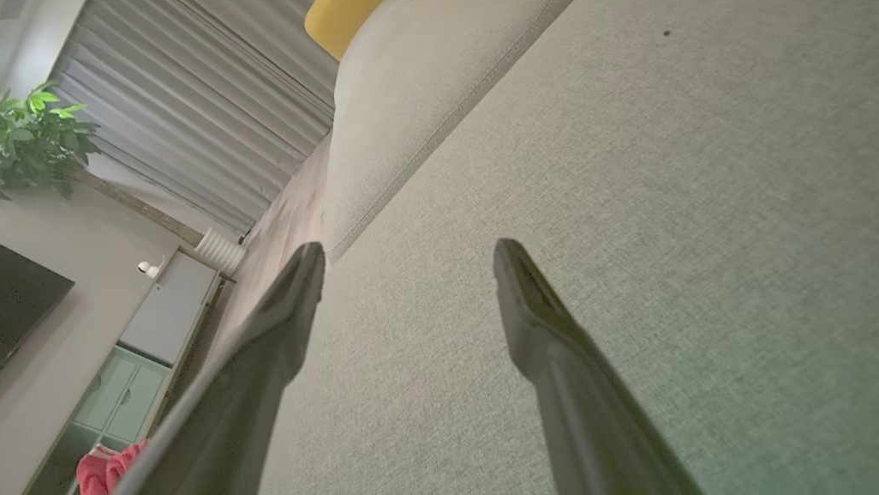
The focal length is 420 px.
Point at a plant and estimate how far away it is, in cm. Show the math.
Pixel: (29, 142)
Edge pixels: (0, 199), (62, 103)
Span in the image = √((62 − 0)² + (199 − 103)²) = 114 px
Actual span ≈ 78.0 cm
Depth = focal length × actual span ÷ span in the image = 420 × 78.0 ÷ 114 = 287.4 cm
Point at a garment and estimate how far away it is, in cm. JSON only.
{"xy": [107, 468], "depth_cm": 51.7}
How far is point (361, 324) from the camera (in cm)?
32.4
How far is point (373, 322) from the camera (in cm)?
31.0
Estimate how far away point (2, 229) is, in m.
2.60
